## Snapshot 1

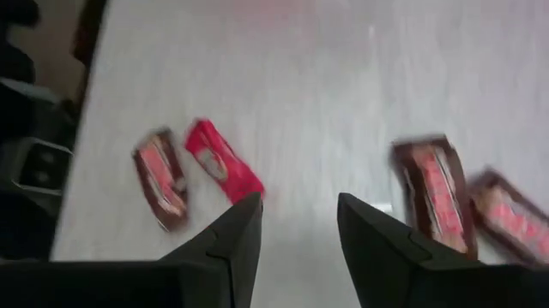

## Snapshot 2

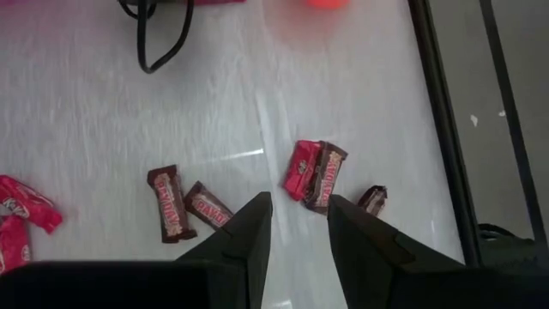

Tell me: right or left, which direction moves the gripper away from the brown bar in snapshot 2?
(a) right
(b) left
a
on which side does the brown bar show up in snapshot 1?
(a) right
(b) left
a
